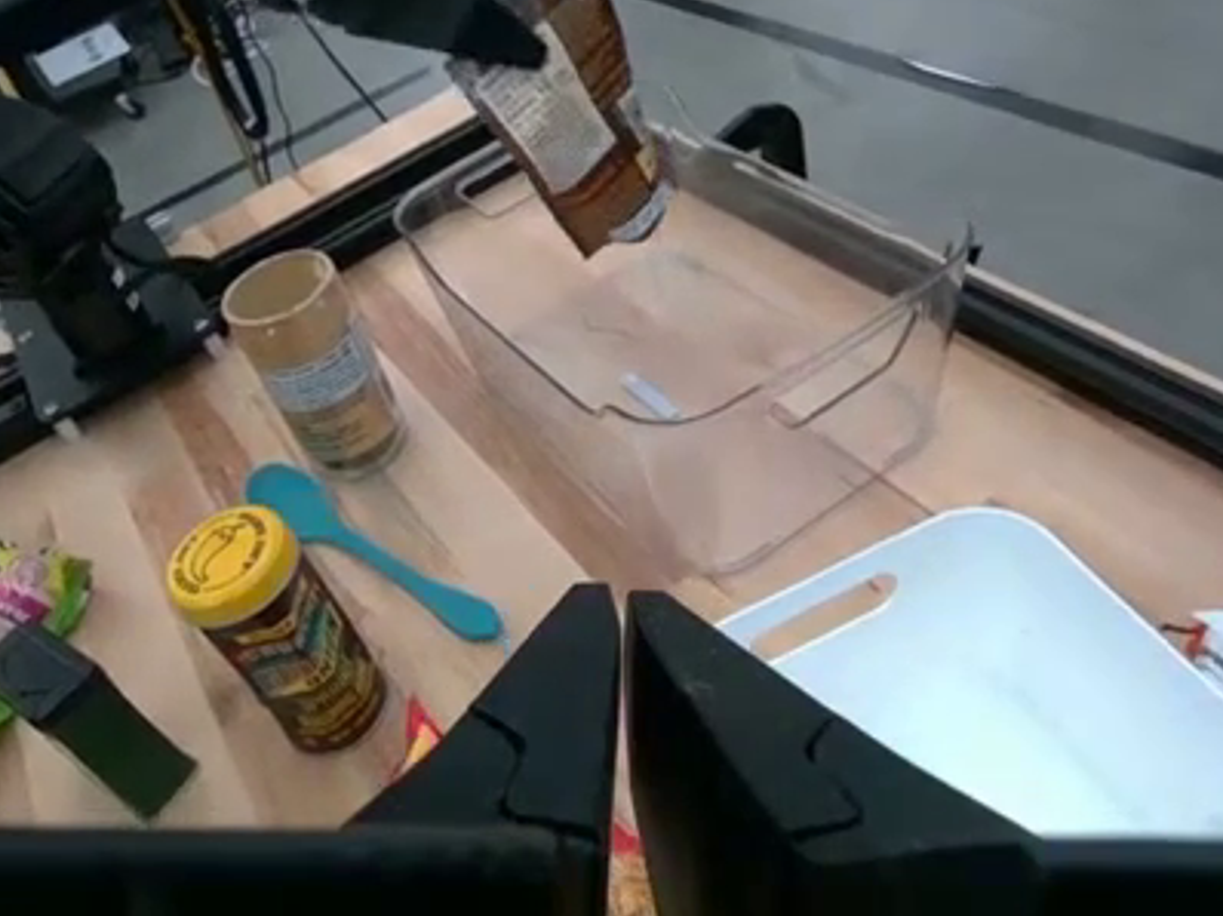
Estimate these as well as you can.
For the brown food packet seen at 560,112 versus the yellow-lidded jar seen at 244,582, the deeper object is the brown food packet.
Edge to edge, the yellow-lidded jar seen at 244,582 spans 1.8 inches.
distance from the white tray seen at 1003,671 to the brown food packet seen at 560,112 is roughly 11.1 inches
